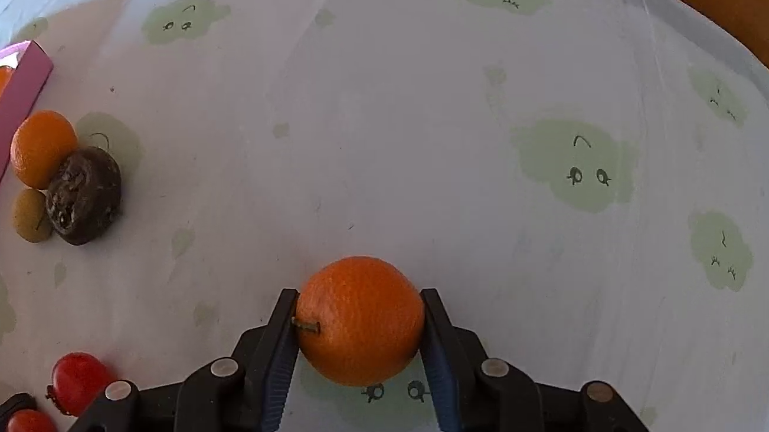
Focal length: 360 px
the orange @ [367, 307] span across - 3.7 centimetres
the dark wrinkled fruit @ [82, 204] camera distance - 12.3 centimetres
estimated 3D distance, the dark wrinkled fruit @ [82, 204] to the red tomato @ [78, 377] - 7.3 centimetres
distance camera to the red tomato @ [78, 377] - 9.5 centimetres
